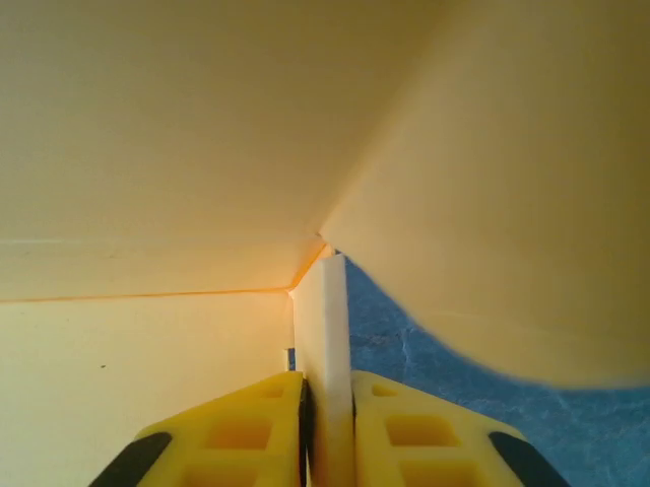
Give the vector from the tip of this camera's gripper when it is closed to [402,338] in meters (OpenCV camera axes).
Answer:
(0.046, 0.026, 0.156)

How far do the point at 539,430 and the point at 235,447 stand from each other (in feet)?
0.630

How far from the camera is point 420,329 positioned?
0.249 m

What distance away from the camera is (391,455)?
0.058 m

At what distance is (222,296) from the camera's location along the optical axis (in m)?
0.109

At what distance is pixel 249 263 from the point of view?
3.41 inches

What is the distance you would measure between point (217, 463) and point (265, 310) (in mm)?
53

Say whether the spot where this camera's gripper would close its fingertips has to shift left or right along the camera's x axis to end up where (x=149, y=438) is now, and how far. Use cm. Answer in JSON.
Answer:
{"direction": "left", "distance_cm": 2.8}

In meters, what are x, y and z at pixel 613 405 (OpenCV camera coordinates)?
(0.145, 0.084, 0.200)

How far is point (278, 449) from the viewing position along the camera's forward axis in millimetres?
59

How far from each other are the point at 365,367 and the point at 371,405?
0.179 m

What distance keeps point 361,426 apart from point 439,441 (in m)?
0.016

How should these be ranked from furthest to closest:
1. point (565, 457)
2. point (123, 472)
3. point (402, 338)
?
point (402, 338)
point (565, 457)
point (123, 472)

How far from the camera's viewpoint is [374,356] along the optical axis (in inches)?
9.74

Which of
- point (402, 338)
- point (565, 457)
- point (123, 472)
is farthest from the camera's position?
point (402, 338)

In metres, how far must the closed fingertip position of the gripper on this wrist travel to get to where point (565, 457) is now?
0.170

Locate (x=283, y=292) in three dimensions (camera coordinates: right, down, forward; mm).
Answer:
(-12, 14, 110)

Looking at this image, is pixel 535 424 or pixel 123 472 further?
pixel 535 424

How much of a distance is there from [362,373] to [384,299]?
0.600ft

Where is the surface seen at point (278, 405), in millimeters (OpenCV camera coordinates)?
(-9, 30, 73)

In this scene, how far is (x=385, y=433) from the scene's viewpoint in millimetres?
63

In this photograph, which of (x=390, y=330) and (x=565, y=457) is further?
(x=390, y=330)

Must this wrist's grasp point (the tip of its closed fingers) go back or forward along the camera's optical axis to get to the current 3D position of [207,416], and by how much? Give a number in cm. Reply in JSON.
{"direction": "back", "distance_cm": 2.4}

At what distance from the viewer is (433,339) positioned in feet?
0.799

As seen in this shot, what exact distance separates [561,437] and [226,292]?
191 mm

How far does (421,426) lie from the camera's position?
0.070 metres

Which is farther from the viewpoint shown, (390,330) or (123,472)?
(390,330)
